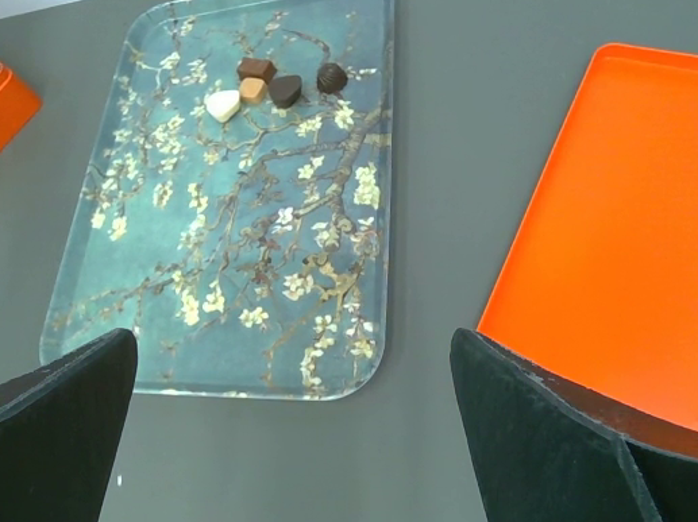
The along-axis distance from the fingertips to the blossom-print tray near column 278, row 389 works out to 11.0 centimeters.
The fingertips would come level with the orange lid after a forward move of 17.2 centimeters.
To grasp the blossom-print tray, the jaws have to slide left.
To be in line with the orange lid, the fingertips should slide 23.9 centimeters to the right.
